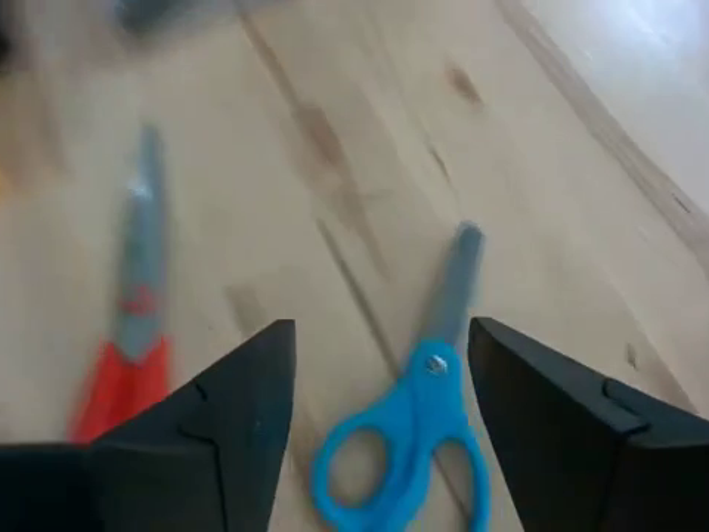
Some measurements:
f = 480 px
<question>Depth estimate for the blue scissors at (417,408), please.
A. 8.4 centimetres B. 2.3 centimetres C. 16.2 centimetres D. 4.4 centimetres</question>
<answer>C.</answer>
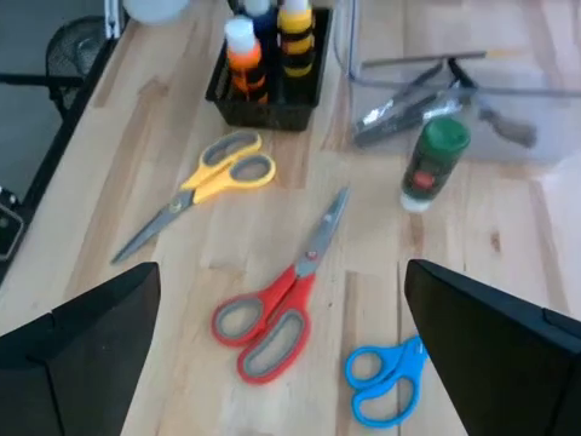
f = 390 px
<question>Depth estimate for the brushes at (403,116), please.
A. 66.6 centimetres B. 41.6 centimetres</question>
<answer>B.</answer>
